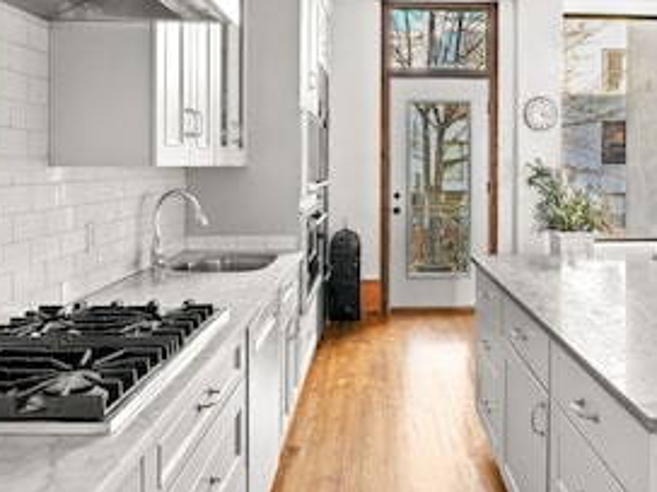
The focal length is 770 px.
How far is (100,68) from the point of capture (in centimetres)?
230

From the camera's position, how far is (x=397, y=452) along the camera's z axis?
3.39 meters

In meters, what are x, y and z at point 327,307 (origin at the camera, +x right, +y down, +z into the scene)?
(0.01, 0.45, 5.93)

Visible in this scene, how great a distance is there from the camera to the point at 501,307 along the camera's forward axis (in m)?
2.86

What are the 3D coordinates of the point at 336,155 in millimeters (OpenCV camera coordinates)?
(79, -741, 6140)

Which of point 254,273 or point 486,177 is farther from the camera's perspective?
point 486,177

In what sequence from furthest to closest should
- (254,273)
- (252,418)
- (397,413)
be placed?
1. (397,413)
2. (254,273)
3. (252,418)

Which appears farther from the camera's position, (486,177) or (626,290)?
(486,177)

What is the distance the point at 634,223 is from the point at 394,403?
3.52 meters

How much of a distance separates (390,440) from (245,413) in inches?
57.0

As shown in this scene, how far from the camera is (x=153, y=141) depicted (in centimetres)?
231

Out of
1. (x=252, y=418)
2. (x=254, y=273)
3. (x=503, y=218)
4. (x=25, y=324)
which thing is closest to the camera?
(x=25, y=324)

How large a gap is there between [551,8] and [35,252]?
16.2 ft

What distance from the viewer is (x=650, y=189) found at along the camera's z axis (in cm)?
646

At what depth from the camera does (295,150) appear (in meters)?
4.02

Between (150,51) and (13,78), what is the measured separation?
0.39 metres

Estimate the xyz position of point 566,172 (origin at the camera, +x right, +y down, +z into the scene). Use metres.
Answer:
(2.00, -0.62, 6.26)

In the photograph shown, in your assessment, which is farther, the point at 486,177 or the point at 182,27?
the point at 486,177

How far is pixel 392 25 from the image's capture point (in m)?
6.19

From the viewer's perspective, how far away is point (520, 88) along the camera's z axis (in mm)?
5996

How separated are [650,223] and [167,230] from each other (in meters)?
4.56

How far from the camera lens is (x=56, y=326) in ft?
6.21

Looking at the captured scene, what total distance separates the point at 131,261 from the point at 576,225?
2189 mm
